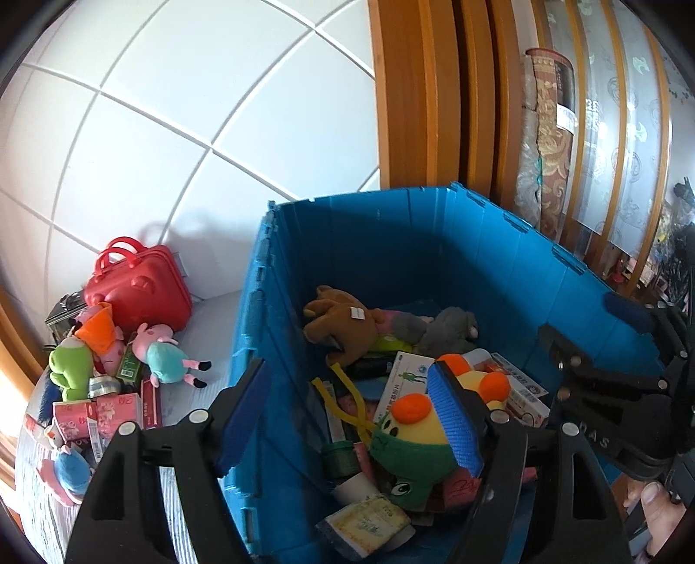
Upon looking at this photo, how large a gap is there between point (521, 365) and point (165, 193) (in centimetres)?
84.9

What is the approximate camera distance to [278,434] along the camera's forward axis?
0.164 m

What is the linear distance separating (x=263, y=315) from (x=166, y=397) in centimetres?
44.8

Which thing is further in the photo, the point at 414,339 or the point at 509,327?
the point at 414,339

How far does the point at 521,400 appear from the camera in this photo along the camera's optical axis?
26.9 cm

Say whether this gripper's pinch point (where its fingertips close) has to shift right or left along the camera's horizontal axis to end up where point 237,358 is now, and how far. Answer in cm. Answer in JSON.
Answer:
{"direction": "left", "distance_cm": 7.9}

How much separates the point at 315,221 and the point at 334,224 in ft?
0.129

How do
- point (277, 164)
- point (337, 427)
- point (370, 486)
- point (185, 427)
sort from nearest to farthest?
1. point (185, 427)
2. point (370, 486)
3. point (337, 427)
4. point (277, 164)

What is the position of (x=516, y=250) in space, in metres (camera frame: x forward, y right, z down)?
(0.349, 0.261, -0.065)

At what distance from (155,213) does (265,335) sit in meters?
0.600

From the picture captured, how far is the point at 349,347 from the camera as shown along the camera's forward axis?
40.2 cm

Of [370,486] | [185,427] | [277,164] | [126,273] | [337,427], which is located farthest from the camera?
[277,164]

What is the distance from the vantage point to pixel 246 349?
0.587 ft

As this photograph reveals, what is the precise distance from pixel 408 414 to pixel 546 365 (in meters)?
0.234

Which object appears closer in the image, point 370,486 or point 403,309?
point 370,486

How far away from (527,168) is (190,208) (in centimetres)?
104.1

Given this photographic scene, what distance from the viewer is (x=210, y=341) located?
23.01 inches

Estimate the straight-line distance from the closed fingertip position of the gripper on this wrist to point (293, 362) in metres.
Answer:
0.166

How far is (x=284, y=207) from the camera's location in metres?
0.475

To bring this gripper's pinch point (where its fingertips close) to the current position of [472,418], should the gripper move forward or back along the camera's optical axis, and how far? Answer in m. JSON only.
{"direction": "back", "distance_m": 0.054}

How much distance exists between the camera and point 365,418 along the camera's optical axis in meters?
0.343

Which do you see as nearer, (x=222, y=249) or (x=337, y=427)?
(x=337, y=427)

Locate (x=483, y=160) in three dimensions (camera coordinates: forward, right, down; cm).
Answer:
(62.2, 39.2, -38.1)

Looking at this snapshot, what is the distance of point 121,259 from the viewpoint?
514 mm

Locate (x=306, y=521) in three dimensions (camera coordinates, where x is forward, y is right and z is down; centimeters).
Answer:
(14.3, -3.0, 17.0)

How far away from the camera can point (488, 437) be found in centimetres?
6.9

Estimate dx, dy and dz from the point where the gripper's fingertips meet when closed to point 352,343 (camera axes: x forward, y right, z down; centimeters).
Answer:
(26.8, 0.9, 4.1)
